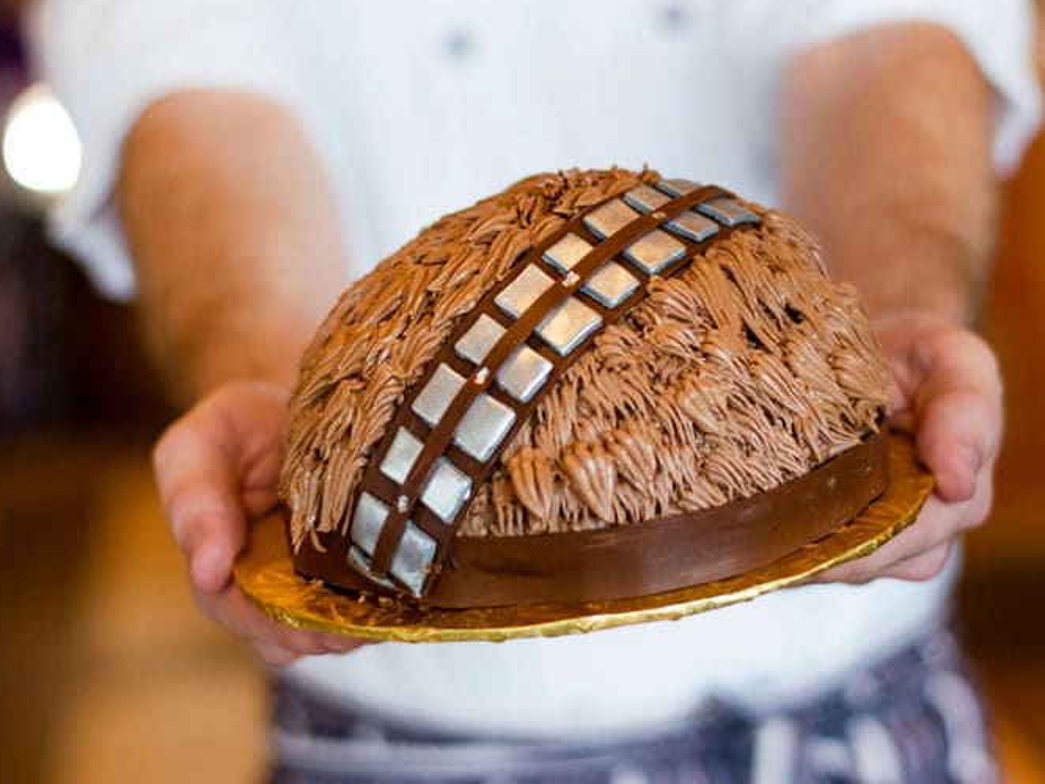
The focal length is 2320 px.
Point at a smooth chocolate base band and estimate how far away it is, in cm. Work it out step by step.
Location: (645, 545)
Opposite edges: (300, 569), (880, 494)
Size in the image = √((880 - 300)² + (569 - 494)²) = 585 px
Physical size ≈ 19.9 cm
Distance from the camera = focal length × physical size / size in the image = 2320 × 19.9 / 585 = 78.9 cm
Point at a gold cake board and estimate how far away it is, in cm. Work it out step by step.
Location: (563, 618)
Opposite edges: (261, 608), (916, 514)
Size in the image = √((916 - 261)² + (608 - 514)²) = 662 px
Physical size ≈ 22.4 cm
Distance from the camera = focal length × physical size / size in the image = 2320 × 22.4 / 662 = 78.5 cm
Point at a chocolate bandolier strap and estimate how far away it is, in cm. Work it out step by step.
Location: (513, 387)
Opposite edges: (338, 585), (758, 217)
Size in the image = √((758 - 338)² + (585 - 217)²) = 558 px
Physical size ≈ 19.0 cm
Distance from the camera = focal length × physical size / size in the image = 2320 × 19.0 / 558 = 79.0 cm
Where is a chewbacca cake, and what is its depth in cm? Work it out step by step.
Location: (583, 401)
Opposite edges: (286, 457), (876, 349)
Size in the image = √((876 - 286)² + (457 - 349)²) = 600 px
Physical size ≈ 20.7 cm
Distance from the camera = focal length × physical size / size in the image = 2320 × 20.7 / 600 = 80.0 cm
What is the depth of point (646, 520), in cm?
78.5
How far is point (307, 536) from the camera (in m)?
0.815
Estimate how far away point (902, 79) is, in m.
1.051
